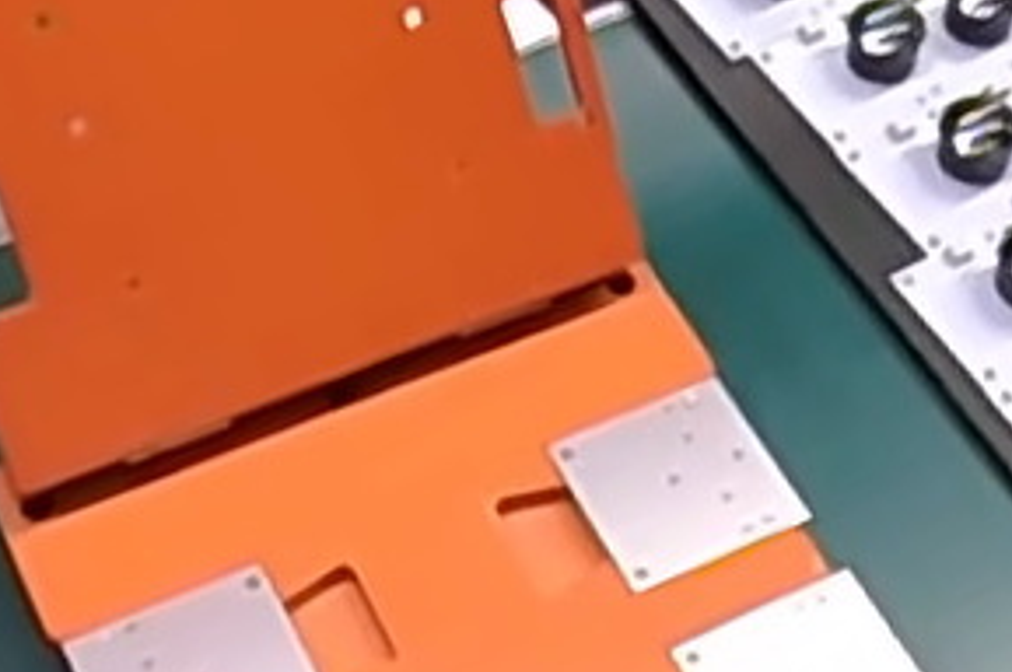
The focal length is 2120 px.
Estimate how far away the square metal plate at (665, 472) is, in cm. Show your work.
Opposite edges: (587, 523), (765, 447)
Physical size ≈ 4.6 cm
Size in pixels = √((765 − 587)² + (523 − 447)²) = 194 px
Depth = focal length × physical size ÷ size in pixels = 2120 × 4.6 ÷ 194 = 50.3 cm
